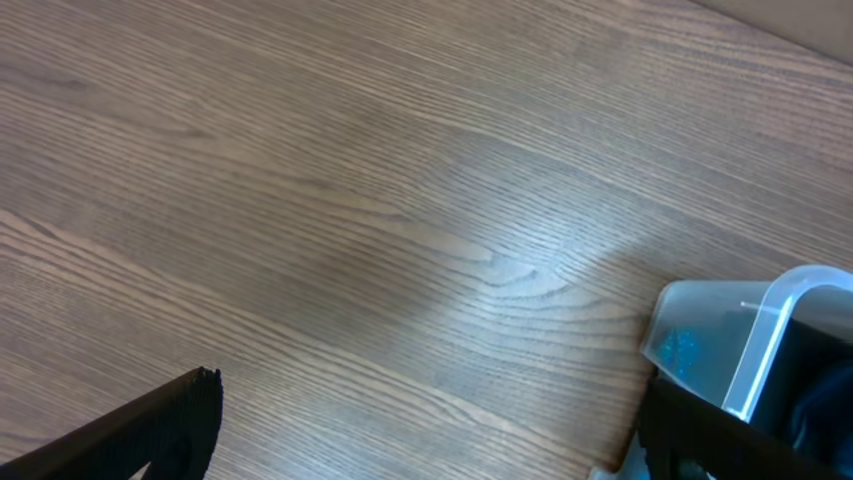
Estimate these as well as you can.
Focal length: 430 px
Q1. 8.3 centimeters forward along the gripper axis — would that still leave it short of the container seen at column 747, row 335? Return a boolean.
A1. True

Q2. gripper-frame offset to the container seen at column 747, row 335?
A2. The gripper should go 17.1 centimeters to the right, 7.4 centimeters down and 11.4 centimeters forward.

